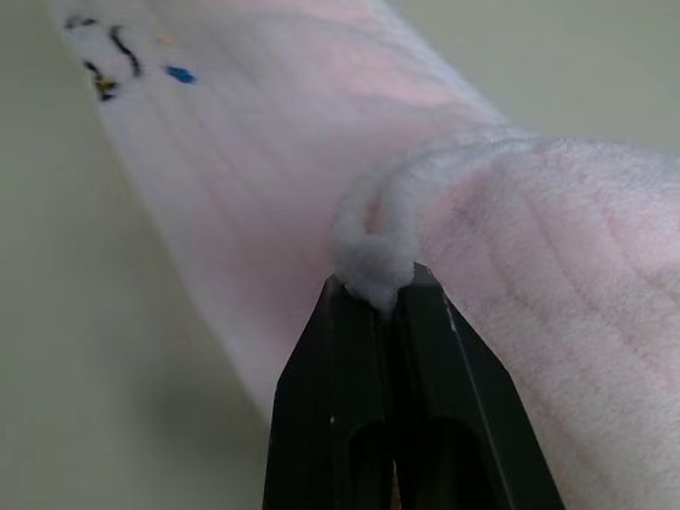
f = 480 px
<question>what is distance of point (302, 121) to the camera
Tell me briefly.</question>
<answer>Point (302, 121) sits 0.146 meters from the camera.</answer>
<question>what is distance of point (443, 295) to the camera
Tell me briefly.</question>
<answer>Point (443, 295) sits 0.073 meters from the camera.</answer>
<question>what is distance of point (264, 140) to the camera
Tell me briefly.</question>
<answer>Point (264, 140) sits 0.140 meters from the camera.</answer>
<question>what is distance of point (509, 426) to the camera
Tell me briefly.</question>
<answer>Point (509, 426) sits 0.060 meters from the camera.</answer>
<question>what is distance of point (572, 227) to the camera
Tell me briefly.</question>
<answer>Point (572, 227) sits 0.103 meters from the camera.</answer>
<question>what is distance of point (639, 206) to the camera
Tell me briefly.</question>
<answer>Point (639, 206) sits 0.108 meters from the camera.</answer>
